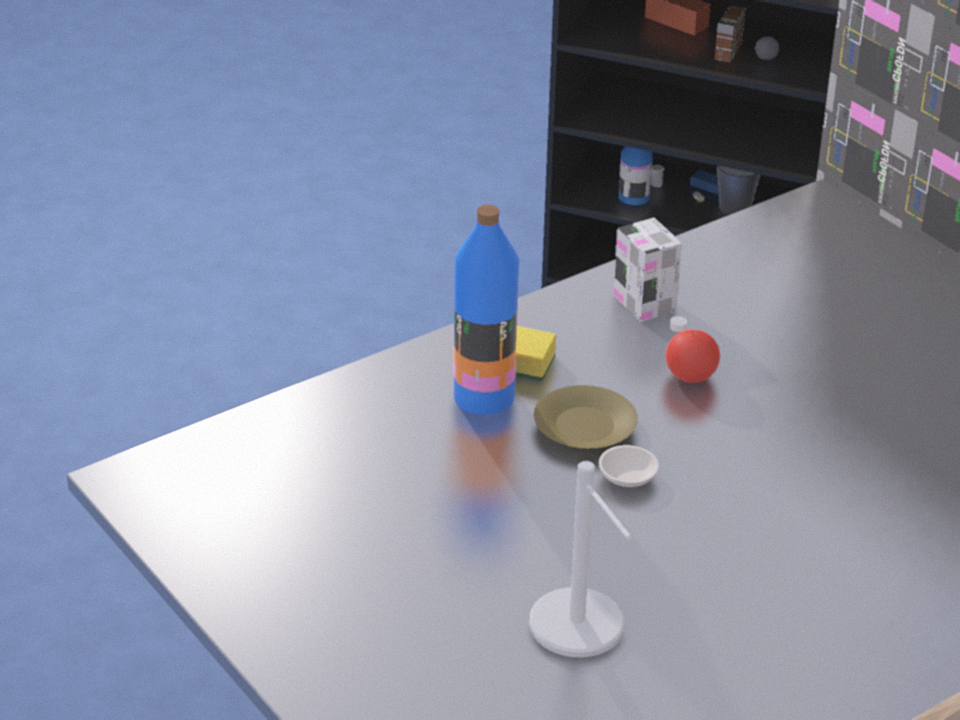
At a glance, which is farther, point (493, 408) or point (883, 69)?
point (883, 69)

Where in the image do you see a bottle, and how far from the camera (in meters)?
(485, 317), 2.868 meters

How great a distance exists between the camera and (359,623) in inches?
102.90

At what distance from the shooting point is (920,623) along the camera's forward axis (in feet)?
8.632

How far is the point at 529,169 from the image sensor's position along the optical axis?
4.943 meters

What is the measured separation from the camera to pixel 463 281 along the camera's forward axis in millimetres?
2850

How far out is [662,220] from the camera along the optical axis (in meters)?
4.089

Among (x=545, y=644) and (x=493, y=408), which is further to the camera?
(x=493, y=408)

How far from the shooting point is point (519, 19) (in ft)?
18.284

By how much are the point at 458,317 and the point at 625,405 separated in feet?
0.895

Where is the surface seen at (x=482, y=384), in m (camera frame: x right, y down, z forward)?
(0.003, 0.034, 2.935)

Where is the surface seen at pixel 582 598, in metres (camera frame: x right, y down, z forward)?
(0.126, 0.292, 2.578)

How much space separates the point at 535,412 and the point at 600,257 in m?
1.398

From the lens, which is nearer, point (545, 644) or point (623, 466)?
point (545, 644)

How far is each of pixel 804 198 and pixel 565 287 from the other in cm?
48.6

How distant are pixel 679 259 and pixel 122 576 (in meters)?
1.253

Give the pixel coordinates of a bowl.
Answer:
[628, 465]

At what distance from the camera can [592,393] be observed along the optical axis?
2.986m

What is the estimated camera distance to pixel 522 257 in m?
4.634
